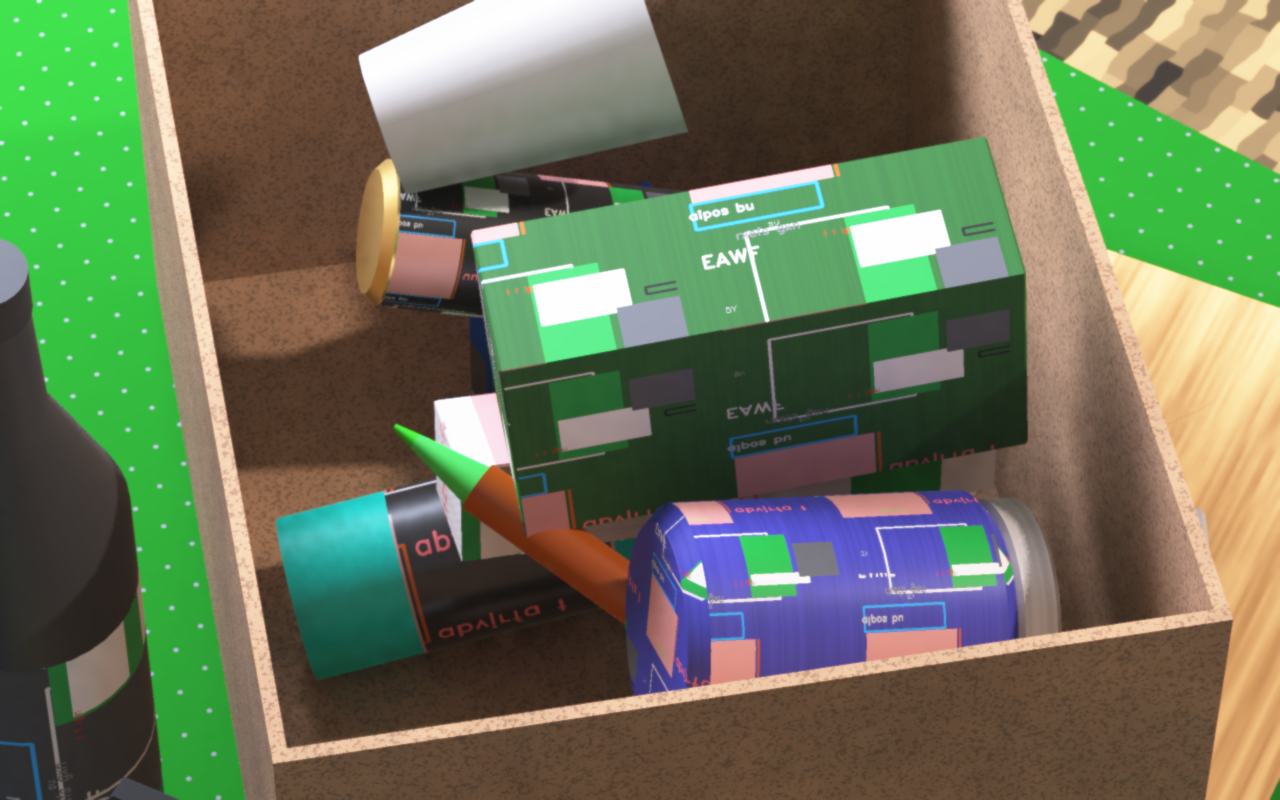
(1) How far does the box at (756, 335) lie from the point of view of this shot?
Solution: 159 cm
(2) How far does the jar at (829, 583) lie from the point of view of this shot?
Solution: 157 cm
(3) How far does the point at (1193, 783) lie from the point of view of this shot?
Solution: 159 cm
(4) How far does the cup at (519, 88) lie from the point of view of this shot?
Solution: 170 cm
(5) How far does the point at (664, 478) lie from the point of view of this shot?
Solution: 164 cm
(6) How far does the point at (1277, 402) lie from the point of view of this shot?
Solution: 188 cm
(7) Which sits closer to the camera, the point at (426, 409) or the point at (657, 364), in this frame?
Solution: the point at (657, 364)
